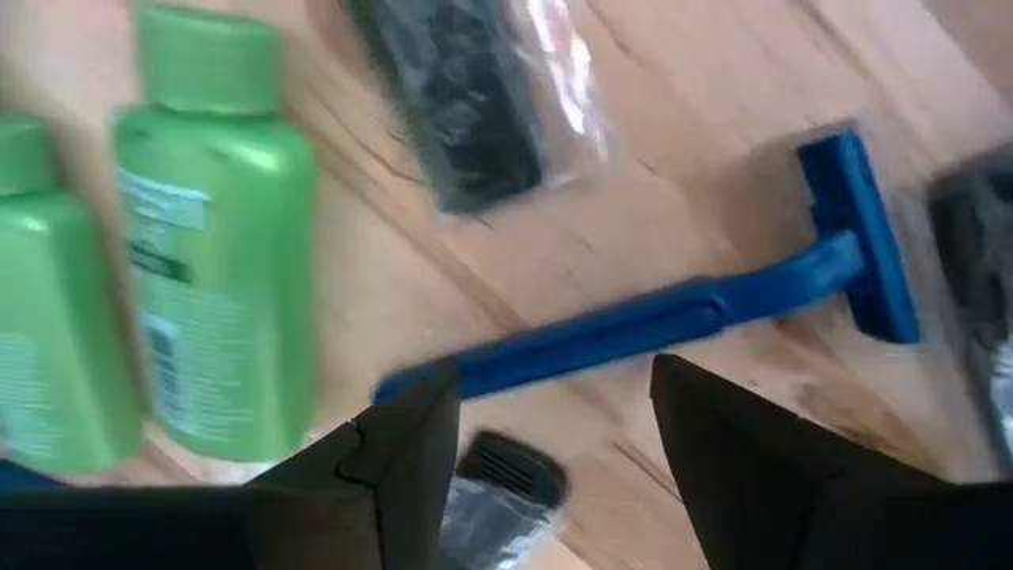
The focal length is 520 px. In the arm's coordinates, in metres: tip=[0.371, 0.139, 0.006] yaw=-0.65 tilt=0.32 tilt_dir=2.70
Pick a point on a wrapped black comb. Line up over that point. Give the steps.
Wrapped black comb: at (459, 95)
Where the gripper would land: (565, 373)
Offset right in the picture ≈ -0.023 m
Offset up in the picture ≈ 0.055 m
Picture right, in the arm's axes = (cos(yaw), sin(yaw)) = (cos(-0.65), sin(-0.65)) = (0.796, -0.605)
Picture up, in the arm's axes = (-sin(yaw), cos(yaw)) = (0.605, 0.796)
Move = offset right × picture right + offset up × picture up = -0.023 × (0.796, -0.605) + 0.055 × (0.605, 0.796) = (0.015, 0.058) m
Target = tip + move = (0.371, 0.139) + (0.015, 0.058) = (0.386, 0.197) m
Length of the move = √(0.015² + 0.058²) = 0.060 m
Lined up before moving (within 0.02 m)? 0.060 ≥ 0.02, so no
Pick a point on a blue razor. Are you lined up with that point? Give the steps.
Blue razor: at (665, 317)
Where the gripper would land: (565, 373)
Offset right in the picture ≈ 0.019 m
Offset up in the picture ≈ 0.017 m
Picture right, in the arm's axes = (cos(yaw), sin(yaw)) = (cos(-0.65), sin(-0.65)) = (0.796, -0.605)
Picture up, in the arm's axes = (-sin(yaw), cos(yaw)) = (0.605, 0.796)
Move = offset right × picture right + offset up × picture up = 0.019 × (0.796, -0.605) + 0.017 × (0.605, 0.796) = (0.025, 0.002) m
Target = tip + move = (0.371, 0.139) + (0.025, 0.002) = (0.396, 0.141) m
Length of the move = √(0.025² + 0.002²) = 0.025 m
Lined up (within 0.02 m)? 0.025 ≥ 0.02, so no
